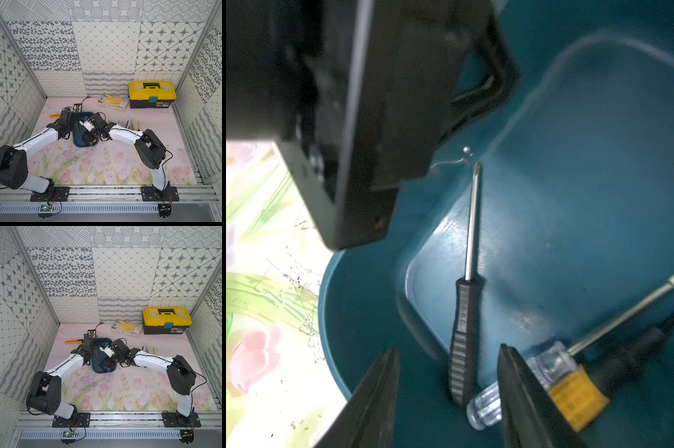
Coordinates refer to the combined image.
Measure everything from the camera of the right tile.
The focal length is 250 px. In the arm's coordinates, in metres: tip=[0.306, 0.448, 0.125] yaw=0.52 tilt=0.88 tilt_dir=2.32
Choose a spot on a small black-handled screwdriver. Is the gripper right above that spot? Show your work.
Small black-handled screwdriver: at (465, 322)
Spot straight below the gripper: (475, 350)
Gap right in the image ≈ -0.005 m
Gap up in the image ≈ 0.016 m
Image right, in the arm's axes = (cos(yaw), sin(yaw)) = (cos(0.52), sin(0.52)) = (0.868, 0.497)
Image up, in the arm's axes = (-sin(yaw), cos(yaw)) = (-0.497, 0.868)
Move = gap right × image right + gap up × image up = -0.005 × (0.868, 0.497) + 0.016 × (-0.497, 0.868) = (-0.012, 0.011) m
Goal = tip + move = (0.306, 0.448) + (-0.012, 0.011) = (0.294, 0.459) m
Length of the move = √((-0.012)² + 0.011²) = 0.016 m
Lined up (within 0.02 m)? 0.016 < 0.02, so yes
